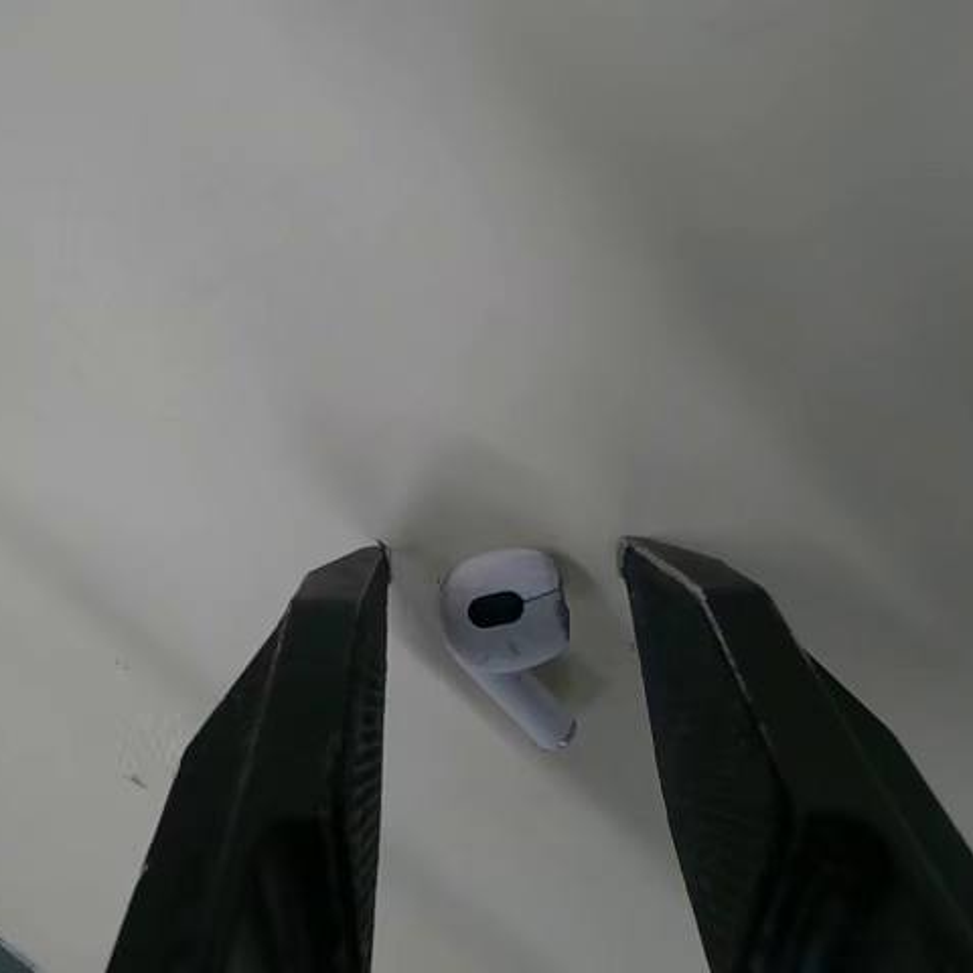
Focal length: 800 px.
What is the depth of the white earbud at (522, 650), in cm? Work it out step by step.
True size ≈ 1.4 cm
Edges: (455, 654), (564, 648)
Apparent size = √((564 − 455)² + (654 − 648)²) = 109 px
Depth = focal length × true size ÷ apparent size = 800 × 1.4 ÷ 109 = 10.3 cm
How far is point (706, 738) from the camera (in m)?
0.07
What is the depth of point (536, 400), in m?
0.10
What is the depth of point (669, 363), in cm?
9.3
